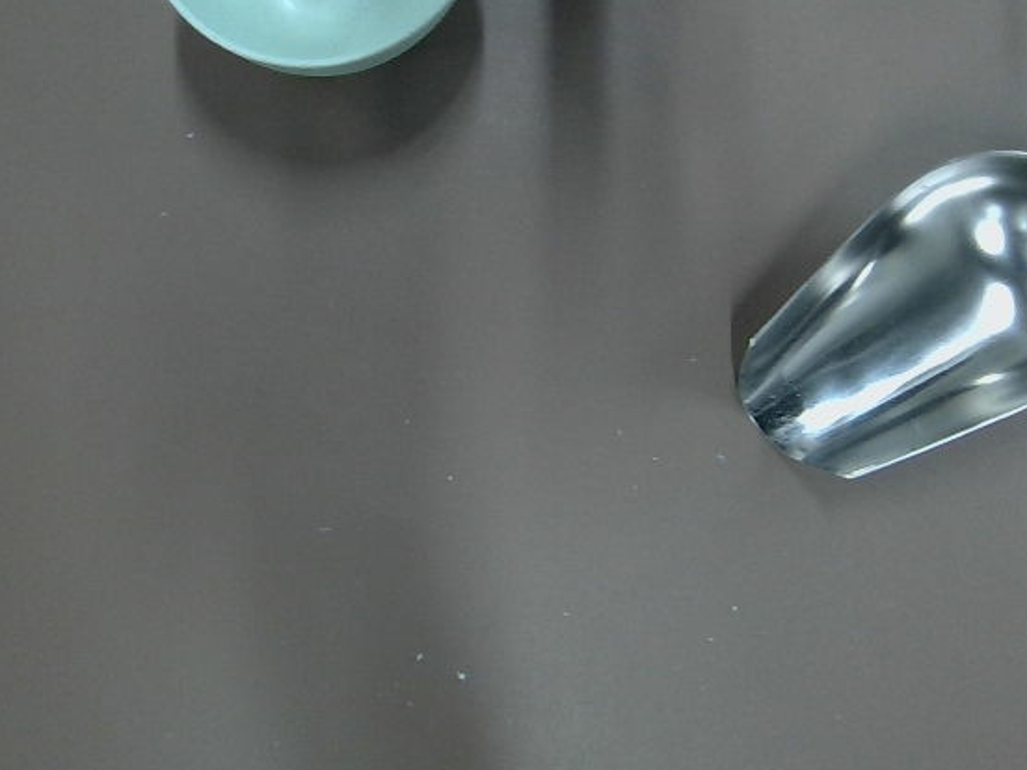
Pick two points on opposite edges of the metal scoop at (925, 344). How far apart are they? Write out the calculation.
Physical size ≈ 9.3 cm
Edge pixels: (871, 218), (963, 433)
Size in the image = sqrt((963 - 871)^2 + (433 - 218)^2) = 234 px
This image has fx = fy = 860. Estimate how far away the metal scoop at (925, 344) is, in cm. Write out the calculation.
Depth = focal length * physical size / size in the image = 860 * 9.3 / 234 = 34.2 cm
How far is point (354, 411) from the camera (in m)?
0.37
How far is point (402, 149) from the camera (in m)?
0.38
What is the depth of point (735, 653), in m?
0.36
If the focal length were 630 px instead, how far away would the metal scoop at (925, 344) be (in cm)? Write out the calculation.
Depth = focal length * physical size / size in the image = 630 * 9.3 / 234 = 25.0 cm
